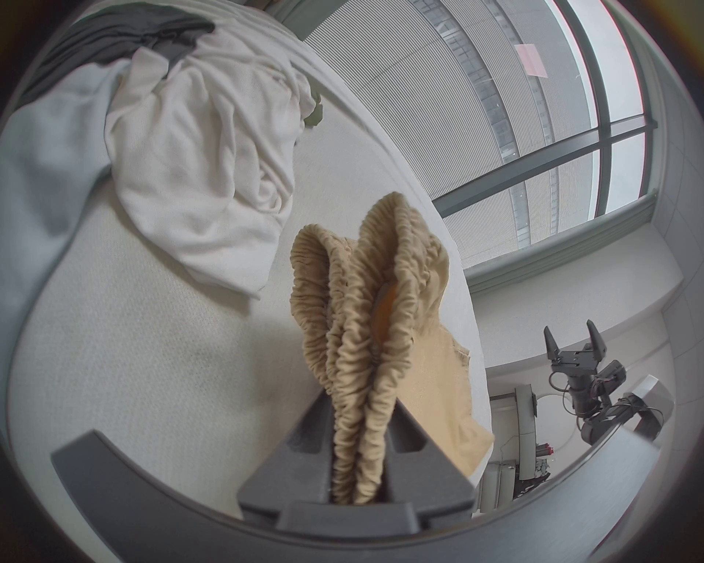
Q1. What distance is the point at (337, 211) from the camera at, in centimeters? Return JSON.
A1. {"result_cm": 19.5}

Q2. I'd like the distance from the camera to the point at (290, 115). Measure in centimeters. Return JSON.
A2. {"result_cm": 12.2}

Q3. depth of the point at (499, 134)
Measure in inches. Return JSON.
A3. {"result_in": 31.7}

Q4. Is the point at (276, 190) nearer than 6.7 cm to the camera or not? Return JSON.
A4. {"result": false}

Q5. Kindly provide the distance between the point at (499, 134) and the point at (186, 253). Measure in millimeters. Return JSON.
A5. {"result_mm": 1548}

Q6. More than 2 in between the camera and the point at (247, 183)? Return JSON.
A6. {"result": true}

